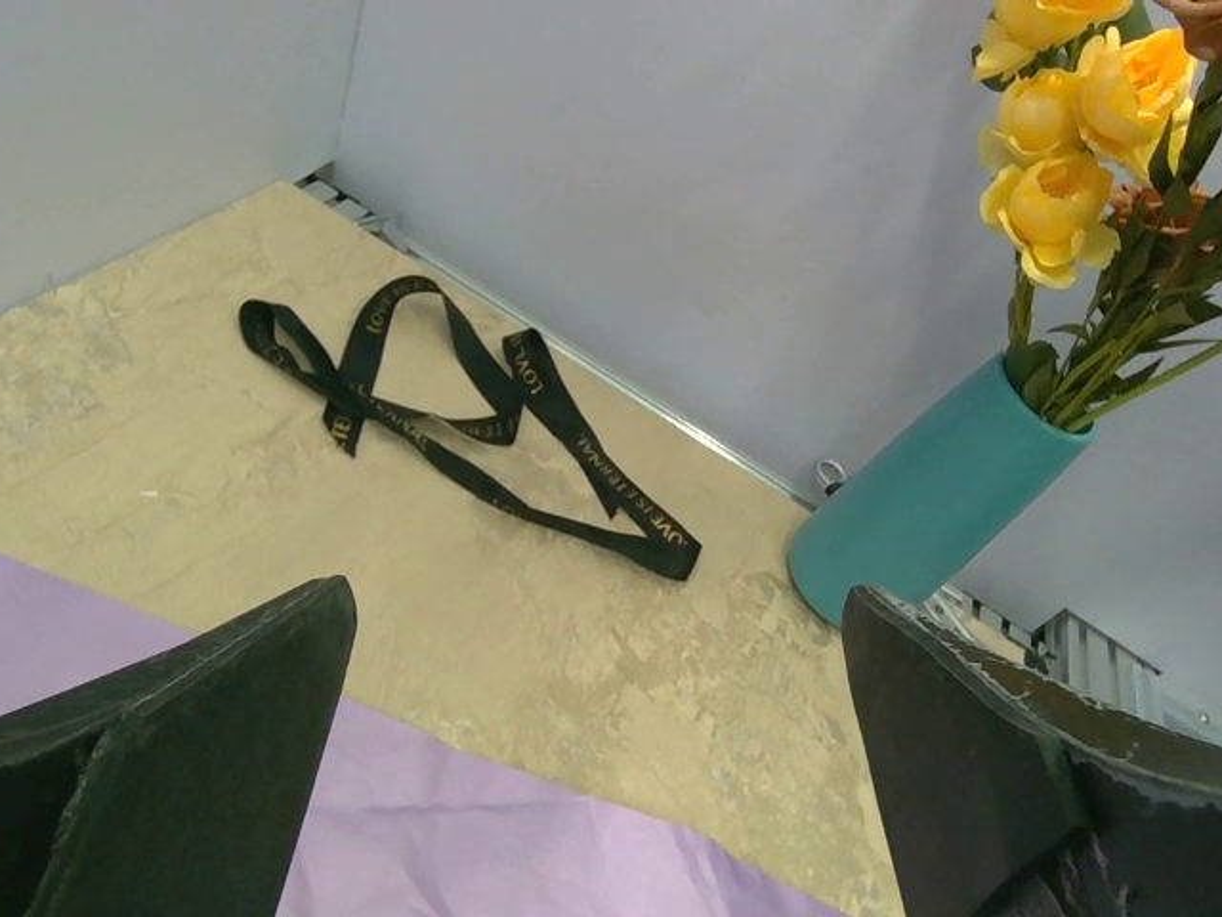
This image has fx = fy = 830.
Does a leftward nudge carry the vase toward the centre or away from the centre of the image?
toward the centre
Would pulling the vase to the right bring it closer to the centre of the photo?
no
